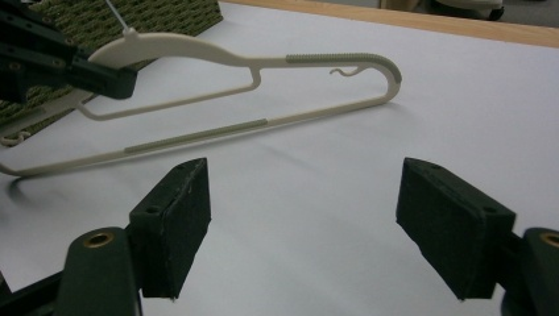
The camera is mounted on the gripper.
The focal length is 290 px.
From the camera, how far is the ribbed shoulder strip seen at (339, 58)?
0.247 meters
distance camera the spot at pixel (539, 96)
0.265 meters
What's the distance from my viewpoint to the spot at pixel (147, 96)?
0.375 meters
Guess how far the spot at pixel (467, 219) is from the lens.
0.071 meters
